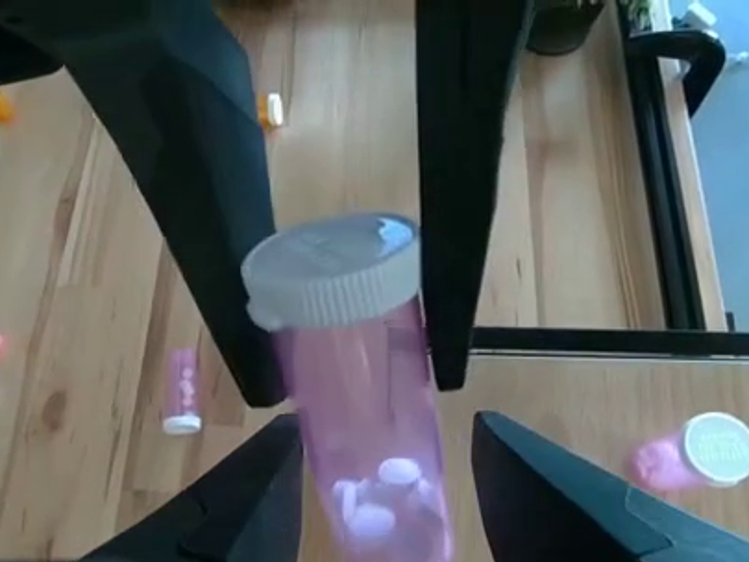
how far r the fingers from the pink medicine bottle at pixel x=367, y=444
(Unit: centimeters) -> 1.1
